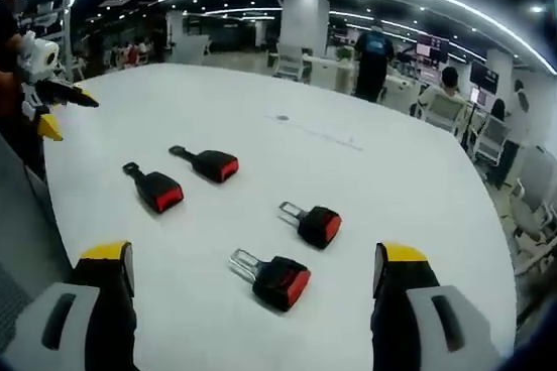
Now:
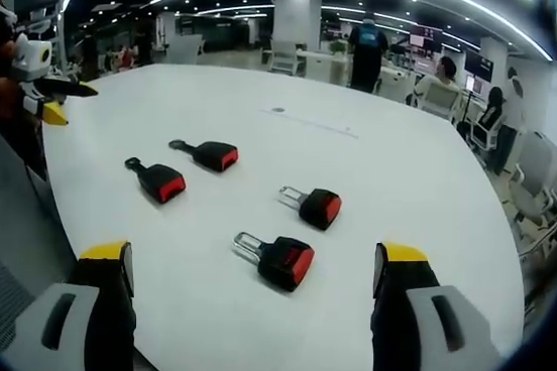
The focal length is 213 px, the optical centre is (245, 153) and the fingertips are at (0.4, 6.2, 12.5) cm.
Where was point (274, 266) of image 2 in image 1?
[269, 287]
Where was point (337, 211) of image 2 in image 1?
[336, 230]
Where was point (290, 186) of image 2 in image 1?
[289, 202]
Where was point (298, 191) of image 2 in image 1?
[297, 207]
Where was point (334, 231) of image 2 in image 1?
[332, 250]
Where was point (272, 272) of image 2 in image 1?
[267, 293]
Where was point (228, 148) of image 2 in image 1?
[229, 159]
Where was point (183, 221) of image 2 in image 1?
[180, 232]
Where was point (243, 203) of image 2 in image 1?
[242, 217]
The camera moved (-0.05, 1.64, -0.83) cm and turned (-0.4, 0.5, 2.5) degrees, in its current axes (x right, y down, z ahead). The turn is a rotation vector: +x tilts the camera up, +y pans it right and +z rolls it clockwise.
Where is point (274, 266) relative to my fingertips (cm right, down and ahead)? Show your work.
Match in image 1: (269, 287)
Lens distortion: too large to triangulate
Estimated depth ≈ 18.4 cm
Right of the camera ≈ 2.8 cm
Down from the camera ≈ 10.9 cm
Offset = (right, down, depth) - fingertips = (2.8, 10.9, 18.4) - (0.4, 6.2, 12.5) = (2.4, 4.7, 5.9) cm
Would the fingertips close on that exact spot? no
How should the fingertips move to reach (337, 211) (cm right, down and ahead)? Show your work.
Match in image 1: (336, 230)
Lens distortion: too large to triangulate
Estimated depth ≈ 26.4 cm
Right of the camera ≈ 12.5 cm
Down from the camera ≈ 7.8 cm
Offset = (right, down, depth) - fingertips = (12.5, 7.8, 26.4) - (0.4, 6.2, 12.5) = (12.1, 1.6, 13.9) cm
Would the fingertips close on that exact spot? no
